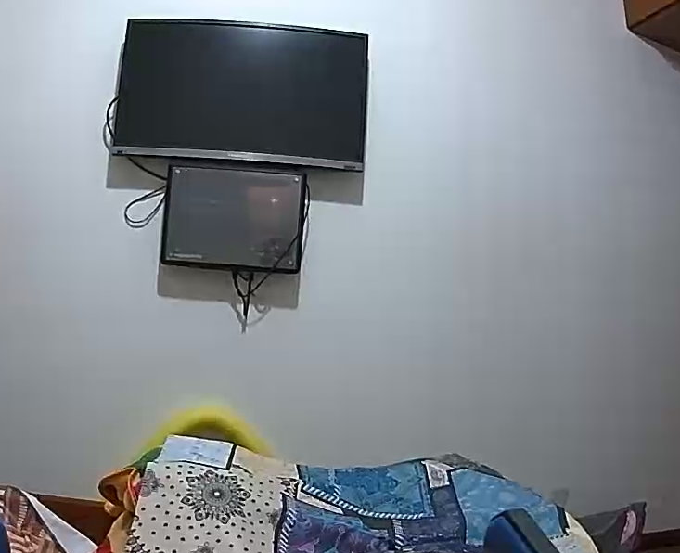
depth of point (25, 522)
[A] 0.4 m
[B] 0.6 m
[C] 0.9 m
[C]
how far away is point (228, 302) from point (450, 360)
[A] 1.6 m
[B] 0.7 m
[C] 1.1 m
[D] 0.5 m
[B]
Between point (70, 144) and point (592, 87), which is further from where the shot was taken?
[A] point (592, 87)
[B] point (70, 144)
[A]
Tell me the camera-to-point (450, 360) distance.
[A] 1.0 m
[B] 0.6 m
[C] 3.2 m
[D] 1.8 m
[D]
